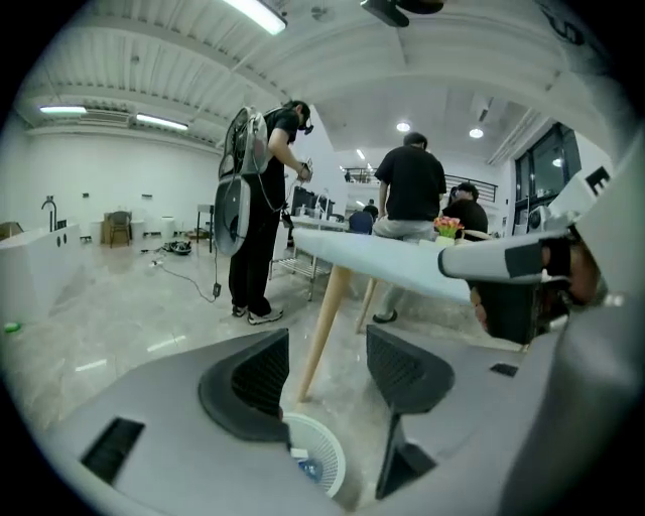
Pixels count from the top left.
**Question:** depth check: the point at [388, 201] beyond the point at [207, 217]?
**Answer:** No

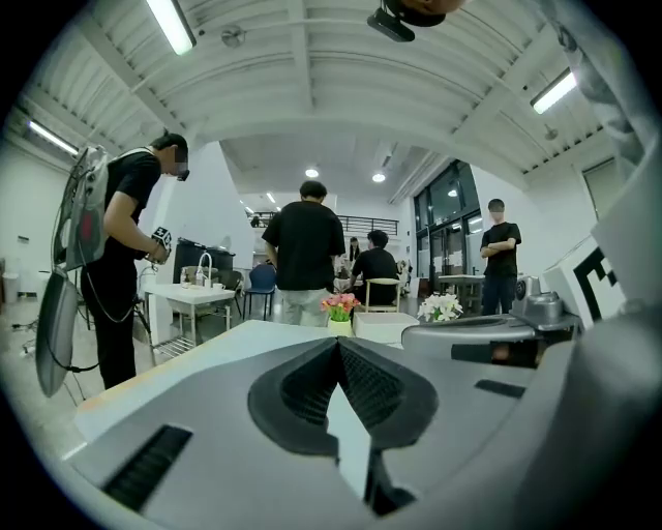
**Question:** depth check: the point at [275, 238] beyond the point at [256, 180]?
**Answer:** No

